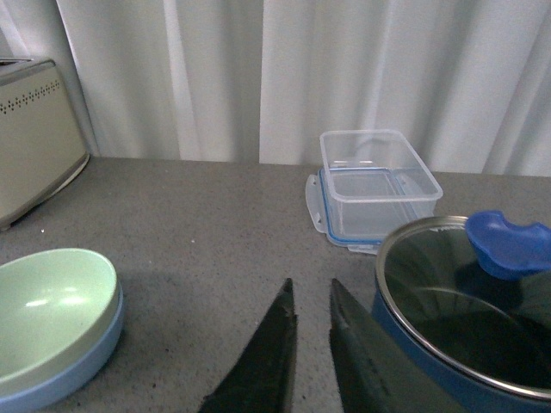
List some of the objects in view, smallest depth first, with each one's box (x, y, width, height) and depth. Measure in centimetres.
beige toaster: [0, 59, 90, 171], 49.7 cm
white curtain: [0, 0, 551, 176], 51.5 cm
clear plastic container: [306, 130, 137, 123], 55.0 cm

